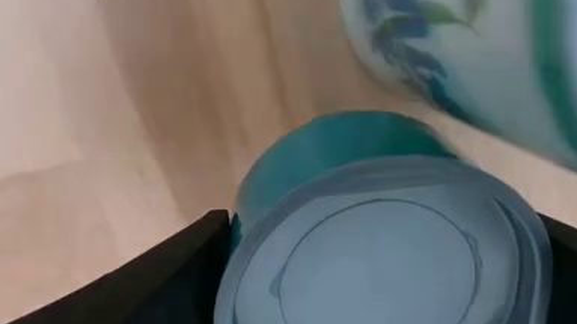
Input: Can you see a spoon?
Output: no
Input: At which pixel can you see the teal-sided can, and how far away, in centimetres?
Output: (380, 276), 9.2cm
